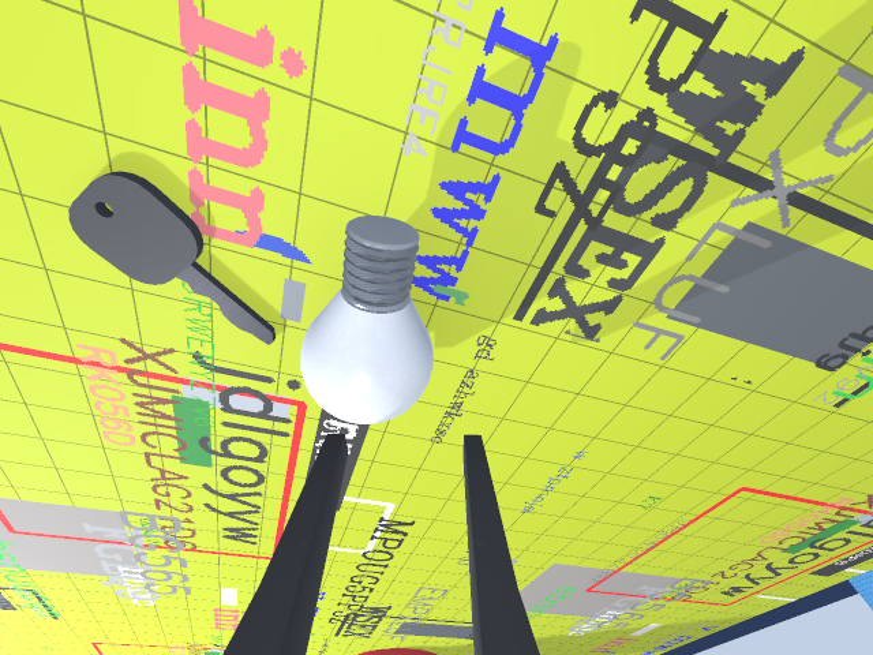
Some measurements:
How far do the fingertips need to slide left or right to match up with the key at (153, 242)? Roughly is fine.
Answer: left: 6 cm
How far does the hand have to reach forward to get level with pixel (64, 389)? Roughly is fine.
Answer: 2 cm
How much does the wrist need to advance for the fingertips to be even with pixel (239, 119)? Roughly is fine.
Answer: 2 cm
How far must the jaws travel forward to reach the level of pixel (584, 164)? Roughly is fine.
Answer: 2 cm
